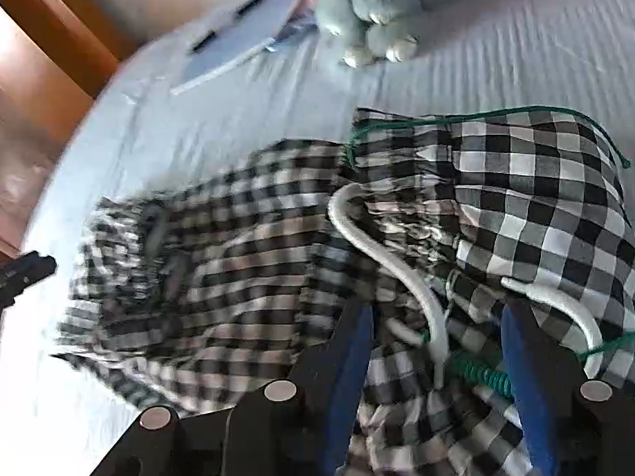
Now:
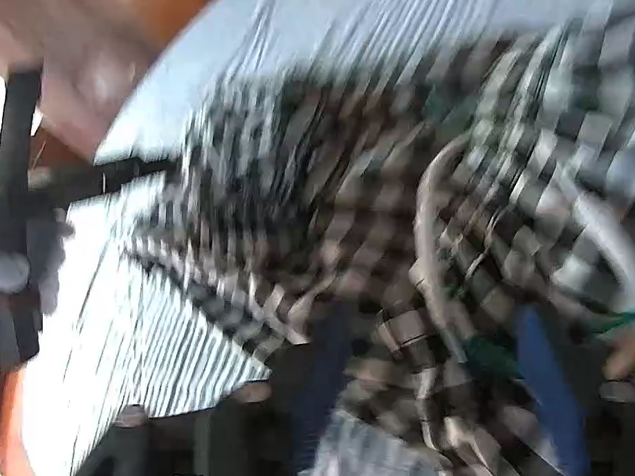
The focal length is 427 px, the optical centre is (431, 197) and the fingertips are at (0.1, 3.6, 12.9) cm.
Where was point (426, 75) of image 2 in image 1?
[247, 188]
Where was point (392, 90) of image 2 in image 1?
[220, 199]
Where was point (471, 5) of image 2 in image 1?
[279, 109]
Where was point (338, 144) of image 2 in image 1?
[184, 253]
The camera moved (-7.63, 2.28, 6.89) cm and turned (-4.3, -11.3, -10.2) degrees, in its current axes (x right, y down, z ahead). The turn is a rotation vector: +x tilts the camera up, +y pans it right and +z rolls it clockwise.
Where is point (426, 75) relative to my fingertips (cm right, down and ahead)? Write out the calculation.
In image 1: (247, 188)
Lens distortion: too large to triangulate
Estimated depth: about 27.0 cm
Right of the camera: about -0.4 cm
Down from the camera: about -7.9 cm
From the fingertips = (right, down, depth) - fingertips = (-0.4, -7.9, 27.0) - (0.1, 3.6, 12.9) = (-0.5, -11.5, 14.1) cm
Between the fingers? no
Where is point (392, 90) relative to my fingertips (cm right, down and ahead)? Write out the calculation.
In image 1: (220, 199)
Lens distortion: too large to triangulate
Estimated depth: about 27.4 cm
Right of the camera: about -2.6 cm
Down from the camera: about -7.0 cm
From the fingertips = (right, down, depth) - fingertips = (-2.6, -7.0, 27.4) - (0.1, 3.6, 12.9) = (-2.7, -10.6, 14.5) cm
Between the fingers? no
